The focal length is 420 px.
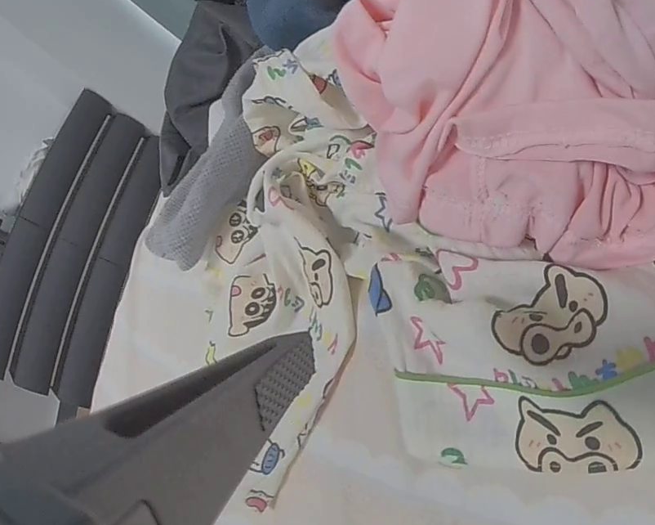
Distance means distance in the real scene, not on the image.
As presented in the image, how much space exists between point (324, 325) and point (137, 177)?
1.933 metres

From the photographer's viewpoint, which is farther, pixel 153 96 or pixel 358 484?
pixel 153 96

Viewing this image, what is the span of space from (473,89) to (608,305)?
100 mm

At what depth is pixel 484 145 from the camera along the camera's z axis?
15.5 centimetres

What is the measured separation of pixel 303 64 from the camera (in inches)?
10.03

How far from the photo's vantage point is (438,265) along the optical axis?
0.209 m

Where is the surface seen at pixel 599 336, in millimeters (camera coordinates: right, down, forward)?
(97, 34, 140)

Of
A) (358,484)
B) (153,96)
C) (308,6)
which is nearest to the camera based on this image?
(358,484)

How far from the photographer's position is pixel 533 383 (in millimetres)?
161

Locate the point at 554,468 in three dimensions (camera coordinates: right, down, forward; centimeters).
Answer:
(8.2, 9.0, 15.6)

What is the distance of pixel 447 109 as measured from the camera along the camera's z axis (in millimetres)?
157

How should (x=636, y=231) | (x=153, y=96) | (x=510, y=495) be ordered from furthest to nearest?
(x=153, y=96), (x=510, y=495), (x=636, y=231)

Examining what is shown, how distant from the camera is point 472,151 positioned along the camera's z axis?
6.37 inches

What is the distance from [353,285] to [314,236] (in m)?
0.038

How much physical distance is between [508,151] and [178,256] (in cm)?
26.3

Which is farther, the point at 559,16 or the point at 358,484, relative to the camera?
the point at 358,484

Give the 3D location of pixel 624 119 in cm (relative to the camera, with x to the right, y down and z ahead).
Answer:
(9.9, -4.4, 11.3)

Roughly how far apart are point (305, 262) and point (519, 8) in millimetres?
204

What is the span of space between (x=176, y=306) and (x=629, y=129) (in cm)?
45.2

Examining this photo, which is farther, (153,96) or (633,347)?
(153,96)

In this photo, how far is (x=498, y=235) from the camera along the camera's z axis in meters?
0.170

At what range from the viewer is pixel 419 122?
17.4 centimetres

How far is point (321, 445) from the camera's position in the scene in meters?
0.261
